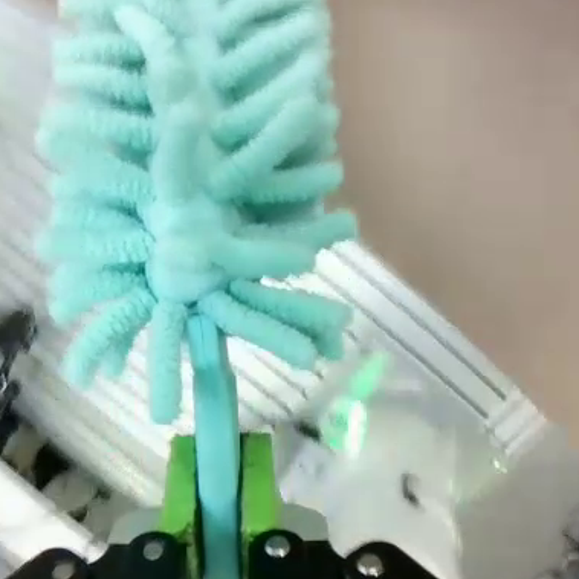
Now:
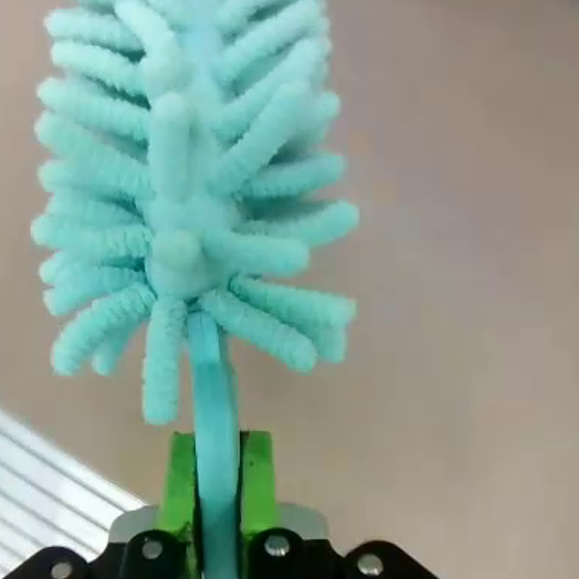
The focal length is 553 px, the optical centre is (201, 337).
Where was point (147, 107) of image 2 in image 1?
moved
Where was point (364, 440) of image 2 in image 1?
hidden
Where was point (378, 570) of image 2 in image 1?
on the gripper
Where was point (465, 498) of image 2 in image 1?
[401, 93]
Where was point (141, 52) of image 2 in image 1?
moved
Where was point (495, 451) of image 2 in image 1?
[424, 53]
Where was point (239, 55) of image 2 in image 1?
moved
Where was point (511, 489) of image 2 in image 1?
[445, 93]
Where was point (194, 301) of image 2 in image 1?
moved
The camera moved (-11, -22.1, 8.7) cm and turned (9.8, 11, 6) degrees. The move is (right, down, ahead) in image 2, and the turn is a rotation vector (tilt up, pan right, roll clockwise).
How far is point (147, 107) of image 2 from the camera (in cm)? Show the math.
Match in image 1: it moved, so can't triangulate
Depth by eye ≈ 10.7 cm
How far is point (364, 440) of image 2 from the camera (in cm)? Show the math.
Match in image 1: hidden, so can't triangulate
Depth by eye ≈ 30.5 cm
